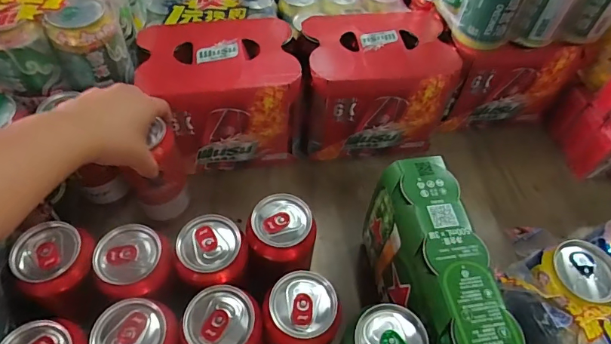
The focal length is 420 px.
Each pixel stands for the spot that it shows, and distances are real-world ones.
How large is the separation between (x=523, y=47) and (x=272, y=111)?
0.322 meters

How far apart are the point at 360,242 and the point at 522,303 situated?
211 millimetres

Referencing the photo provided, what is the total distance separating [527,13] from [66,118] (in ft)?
1.631

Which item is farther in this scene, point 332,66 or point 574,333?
point 332,66

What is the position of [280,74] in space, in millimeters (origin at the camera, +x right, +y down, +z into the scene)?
(-28, -111, 480)

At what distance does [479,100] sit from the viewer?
0.582 metres

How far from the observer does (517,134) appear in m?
0.633

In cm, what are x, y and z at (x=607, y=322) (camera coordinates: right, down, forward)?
(23.2, 11.6, 32.5)

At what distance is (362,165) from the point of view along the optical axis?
600 millimetres

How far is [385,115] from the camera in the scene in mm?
536

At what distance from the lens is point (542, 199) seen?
0.588 meters

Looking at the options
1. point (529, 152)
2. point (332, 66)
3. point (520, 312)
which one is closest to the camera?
point (520, 312)

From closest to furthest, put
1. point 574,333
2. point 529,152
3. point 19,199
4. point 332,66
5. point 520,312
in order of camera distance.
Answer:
point 19,199
point 574,333
point 520,312
point 332,66
point 529,152

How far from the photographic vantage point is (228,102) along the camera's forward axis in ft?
1.552

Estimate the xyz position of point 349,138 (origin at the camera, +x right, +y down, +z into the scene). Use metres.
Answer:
(0.059, -0.045, 0.565)

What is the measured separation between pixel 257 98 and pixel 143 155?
0.147 m

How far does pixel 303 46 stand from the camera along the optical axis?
527 mm

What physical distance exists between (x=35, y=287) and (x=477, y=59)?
532 mm

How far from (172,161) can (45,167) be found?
179mm

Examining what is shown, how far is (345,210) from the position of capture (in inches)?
22.35

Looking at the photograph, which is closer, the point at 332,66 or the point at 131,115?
the point at 131,115

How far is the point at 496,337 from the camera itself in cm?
31.2

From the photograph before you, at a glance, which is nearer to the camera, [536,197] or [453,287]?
[453,287]
